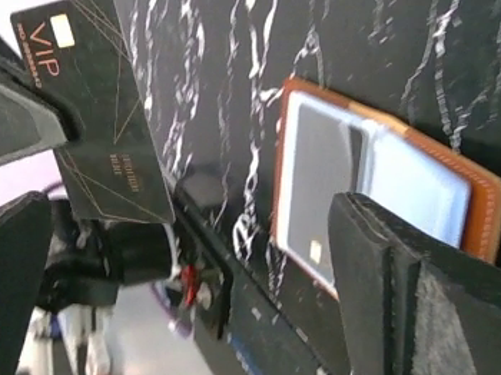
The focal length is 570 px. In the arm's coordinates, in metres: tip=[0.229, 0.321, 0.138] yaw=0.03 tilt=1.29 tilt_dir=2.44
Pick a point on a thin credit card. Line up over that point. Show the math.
Thin credit card: pixel (70, 39)
Going straight down, the gripper lands at: (477, 167)
Error right in the picture ≈ -0.068 m
Error up in the picture ≈ 0.041 m
Picture right, in the arm's axes = (cos(yaw), sin(yaw)) = (cos(0.03), sin(0.03)) = (1.000, 0.030)
Picture up, in the arm's axes = (-sin(yaw), cos(yaw)) = (-0.030, 1.000)
Move = error right · picture right + error up · picture up = -0.068 · (1.000, 0.030) + 0.041 · (-0.030, 1.000) = (-0.069, 0.039) m
New position = tip + move = (0.229, 0.321) + (-0.069, 0.039) = (0.160, 0.360) m
Length of the move = √((-0.069)² + 0.039²) = 0.079 m
Lined up before the move (within 0.02 m)? 0.079 ≥ 0.02, so no
